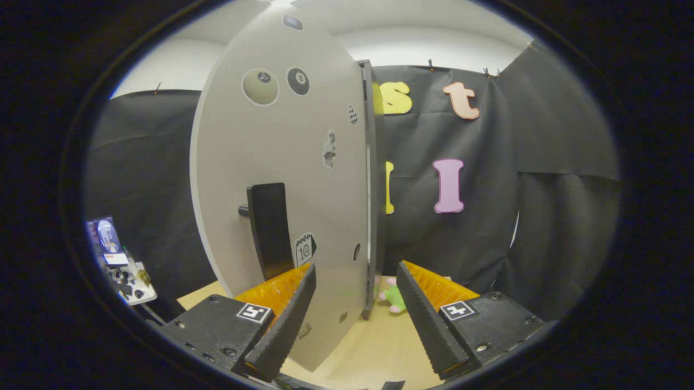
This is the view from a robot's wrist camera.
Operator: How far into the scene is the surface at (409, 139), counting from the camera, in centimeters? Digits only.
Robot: 87.9
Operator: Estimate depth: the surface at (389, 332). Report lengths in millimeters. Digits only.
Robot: 452
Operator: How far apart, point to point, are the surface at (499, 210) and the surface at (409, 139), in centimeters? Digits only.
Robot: 67.5
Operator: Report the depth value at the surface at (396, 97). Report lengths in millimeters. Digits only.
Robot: 864
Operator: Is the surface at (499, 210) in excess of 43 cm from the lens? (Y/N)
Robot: Y
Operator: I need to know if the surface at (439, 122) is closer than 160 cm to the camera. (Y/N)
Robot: Y
